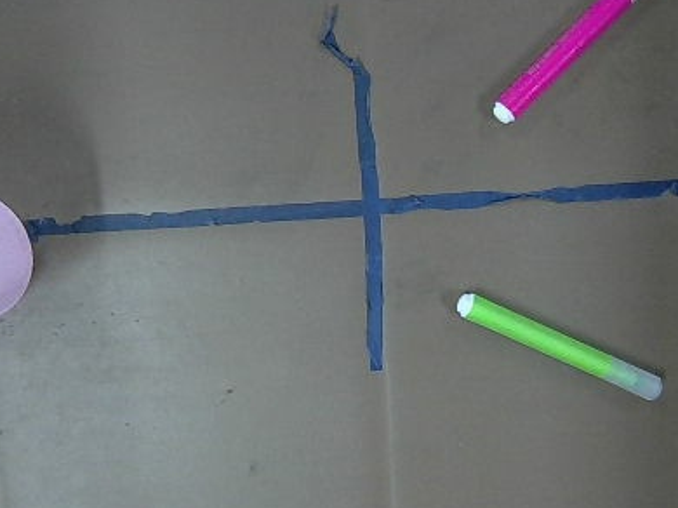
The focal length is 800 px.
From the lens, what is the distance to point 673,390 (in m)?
0.495

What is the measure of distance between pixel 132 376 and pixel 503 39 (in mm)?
300

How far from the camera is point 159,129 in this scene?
472 mm

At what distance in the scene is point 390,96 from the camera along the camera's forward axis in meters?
0.469

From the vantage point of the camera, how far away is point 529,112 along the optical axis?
0.470 m

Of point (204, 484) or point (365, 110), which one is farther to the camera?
point (204, 484)

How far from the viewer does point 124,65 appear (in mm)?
466

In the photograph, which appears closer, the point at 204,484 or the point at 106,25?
the point at 106,25

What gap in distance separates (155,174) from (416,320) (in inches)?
7.05

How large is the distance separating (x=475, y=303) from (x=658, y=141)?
5.65 inches

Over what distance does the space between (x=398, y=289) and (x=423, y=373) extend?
54 millimetres

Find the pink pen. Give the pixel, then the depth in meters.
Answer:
(586,30), 0.452 meters

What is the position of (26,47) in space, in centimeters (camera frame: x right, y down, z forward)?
(-18.0, -11.9, 46.5)

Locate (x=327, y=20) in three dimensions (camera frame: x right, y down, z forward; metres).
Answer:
(-0.006, -0.135, 0.461)

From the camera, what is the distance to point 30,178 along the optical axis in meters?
0.477

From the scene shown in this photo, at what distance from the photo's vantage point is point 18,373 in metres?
0.495

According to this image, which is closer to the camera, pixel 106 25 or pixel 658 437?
pixel 106 25

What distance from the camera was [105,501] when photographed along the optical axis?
508 millimetres
